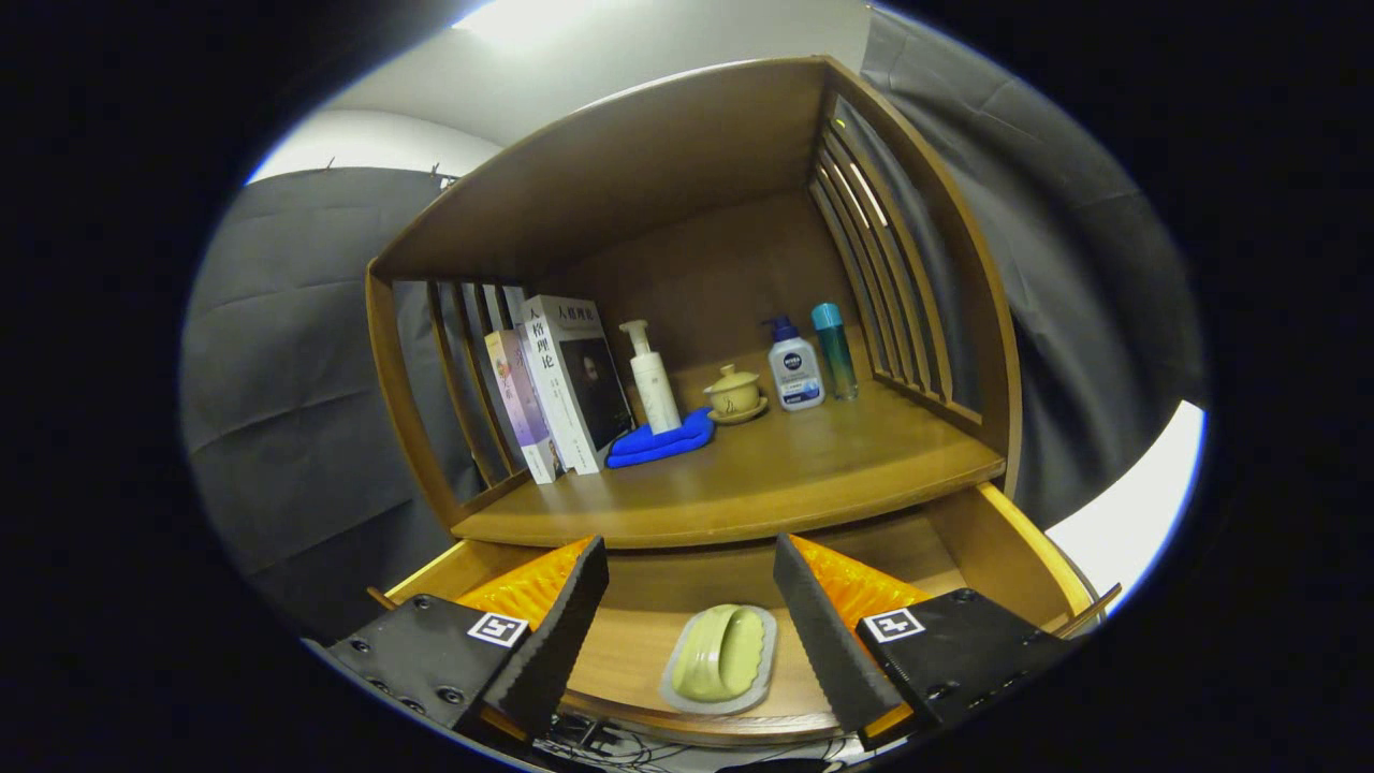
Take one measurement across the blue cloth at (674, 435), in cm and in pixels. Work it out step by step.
True span: about 14.0 cm
Edge pixels: (607, 455), (714, 425)
Span in pixels = sqrt((714 - 607)^2 + (455 - 425)^2) = 111 px
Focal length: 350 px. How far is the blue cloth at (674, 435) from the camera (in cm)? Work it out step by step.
Distance from the camera = focal length * true span / span in pixels = 350 * 14.0 / 111 = 44.1 cm
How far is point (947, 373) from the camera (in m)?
0.249
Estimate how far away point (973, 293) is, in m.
0.149
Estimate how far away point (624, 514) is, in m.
0.284
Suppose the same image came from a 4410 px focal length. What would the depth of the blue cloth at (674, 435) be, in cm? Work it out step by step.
Distance from the camera = focal length * true span / span in pixels = 4410 * 14.0 / 111 = 556.2 cm
